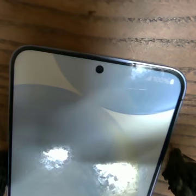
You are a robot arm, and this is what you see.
Estimate the vertical offset, in the gripper frame, from the end-effector axis to the phone at column 91, row 120.
Answer:
up: 0.027 meters
Camera-to-phone at column 91, row 120 range?
Answer:
~0.081 meters
